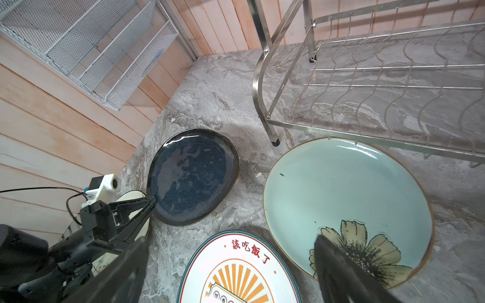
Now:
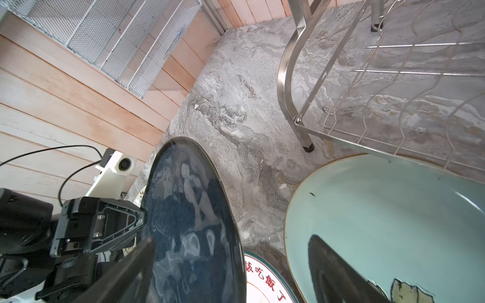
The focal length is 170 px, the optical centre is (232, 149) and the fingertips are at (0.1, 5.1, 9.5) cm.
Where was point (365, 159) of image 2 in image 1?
[315, 143]
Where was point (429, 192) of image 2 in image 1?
[355, 159]
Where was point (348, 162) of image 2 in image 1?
[305, 146]
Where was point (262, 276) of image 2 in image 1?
[248, 248]
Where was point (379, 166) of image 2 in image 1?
[325, 147]
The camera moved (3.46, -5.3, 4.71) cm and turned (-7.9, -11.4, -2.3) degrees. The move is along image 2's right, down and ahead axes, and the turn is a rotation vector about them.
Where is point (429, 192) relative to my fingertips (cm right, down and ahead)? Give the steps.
Same point in image 1: (355, 159)
Lens distortion: small
With the camera's turn undone = (355, 159) rotated by (7.9, 11.4, 2.3) degrees = (416, 142)
Parallax in y = 142 − 192 = -50 px
Pixels from centre = 142 − 149 = -7 px
Depth = (focal length × move down − pixels from centre × move ahead) / parallax = (170 × (-5.3) − (-7) × 4.71) / (-50) = (-901 − (-32.97)) / (-50) = -868.03 / (-50) = 17.4 cm
Right of the camera ≈ 20.2 cm
Down from the camera ≈ 4.1 cm
Offset = (right, down, depth) − fingertips = (20.2, 4.1, 17.4) − (0.1, 5.1, 9.5) = (20.1, -1.0, 7.9) cm
Between the fingers? no
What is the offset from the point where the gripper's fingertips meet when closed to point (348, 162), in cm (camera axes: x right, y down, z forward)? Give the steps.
Same point in image 1: (305, 146)
Lens distortion: small
With the camera's turn undone = (305, 146) rotated by (7.9, 11.4, 2.3) degrees = (351, 125)
Parallax in y = 125 − 162 = -37 px
Pixels from centre = 125 − 149 = -24 px
Depth = (focal length × move down − pixels from centre × move ahead) / parallax = (170 × (-5.3) − (-24) × 4.71) / (-37) = (-901 − (-113.04)) / (-37) = -787.96 / (-37) = 21.3 cm
Right of the camera ≈ 14.7 cm
Down from the camera ≈ 1.5 cm
Offset = (right, down, depth) − fingertips = (14.7, 1.5, 21.3) − (0.1, 5.1, 9.5) = (14.6, -3.6, 11.8) cm
Between the fingers? no
